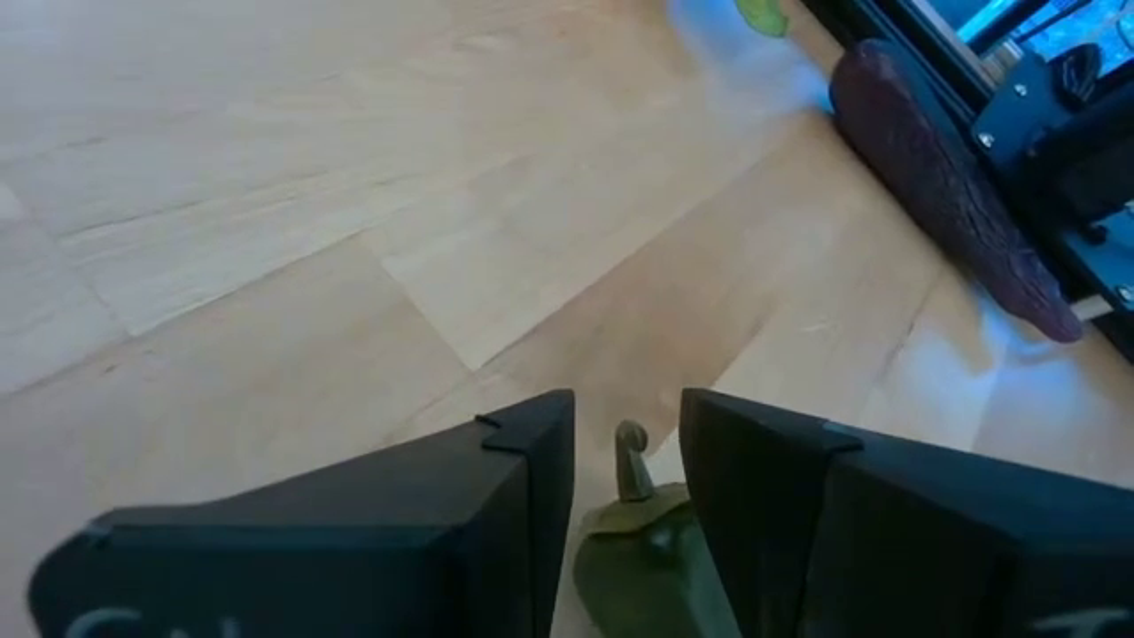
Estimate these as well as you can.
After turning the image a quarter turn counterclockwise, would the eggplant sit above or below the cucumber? Above
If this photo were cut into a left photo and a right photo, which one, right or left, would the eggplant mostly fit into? Right
